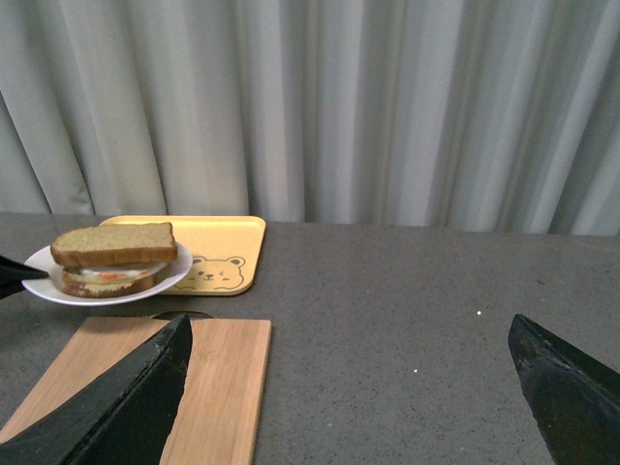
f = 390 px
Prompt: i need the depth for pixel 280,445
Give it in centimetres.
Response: Depth: 35.7 cm.

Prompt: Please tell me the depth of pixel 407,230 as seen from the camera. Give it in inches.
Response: It's roughly 29.1 in from the lens.

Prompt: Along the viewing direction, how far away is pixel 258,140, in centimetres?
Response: 69.9 cm.

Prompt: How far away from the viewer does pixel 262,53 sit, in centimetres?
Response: Estimated at 60.8 cm.

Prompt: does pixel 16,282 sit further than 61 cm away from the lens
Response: No

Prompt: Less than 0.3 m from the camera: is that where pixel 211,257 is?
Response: No

